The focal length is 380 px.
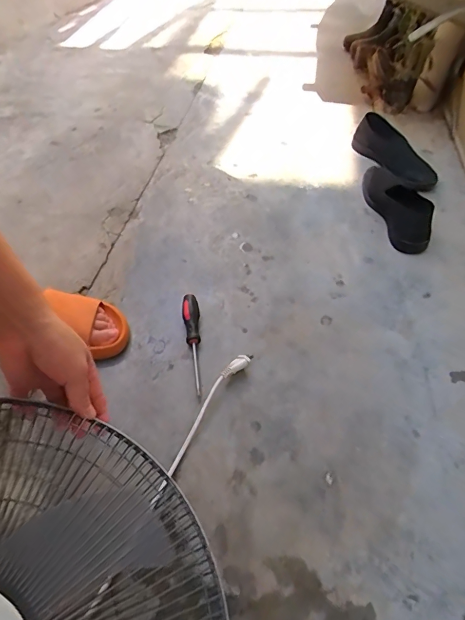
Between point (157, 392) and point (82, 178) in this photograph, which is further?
point (82, 178)

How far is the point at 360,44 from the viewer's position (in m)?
1.357

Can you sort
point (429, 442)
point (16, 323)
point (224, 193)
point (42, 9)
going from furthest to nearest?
point (42, 9) > point (224, 193) > point (429, 442) > point (16, 323)

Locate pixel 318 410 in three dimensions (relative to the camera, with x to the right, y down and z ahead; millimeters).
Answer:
(130, 151, 582)

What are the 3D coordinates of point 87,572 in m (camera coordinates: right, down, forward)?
(-0.138, 0.251, 0.368)

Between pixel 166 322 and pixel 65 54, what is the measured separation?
1.550 meters

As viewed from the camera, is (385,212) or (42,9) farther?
(42,9)

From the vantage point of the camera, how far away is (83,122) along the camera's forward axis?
1169 mm

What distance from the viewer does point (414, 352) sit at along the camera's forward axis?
2.127 feet

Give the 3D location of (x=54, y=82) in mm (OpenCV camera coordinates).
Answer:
(-639, -819, 1383)

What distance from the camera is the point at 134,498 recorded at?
40.1cm

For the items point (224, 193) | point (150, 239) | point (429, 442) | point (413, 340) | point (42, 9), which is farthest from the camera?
point (42, 9)

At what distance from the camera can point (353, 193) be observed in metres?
0.926

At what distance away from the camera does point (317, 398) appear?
0.594 metres

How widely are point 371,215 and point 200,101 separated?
70.1 centimetres

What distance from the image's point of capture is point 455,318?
27.02 inches

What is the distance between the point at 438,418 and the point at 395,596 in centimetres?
25.2

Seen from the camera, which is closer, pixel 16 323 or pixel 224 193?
pixel 16 323

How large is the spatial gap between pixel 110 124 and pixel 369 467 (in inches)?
44.34

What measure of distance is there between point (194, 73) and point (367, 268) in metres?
1.114

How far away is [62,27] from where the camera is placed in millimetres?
1765

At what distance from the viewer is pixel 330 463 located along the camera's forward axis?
525 millimetres

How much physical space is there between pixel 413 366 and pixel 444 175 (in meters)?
0.576
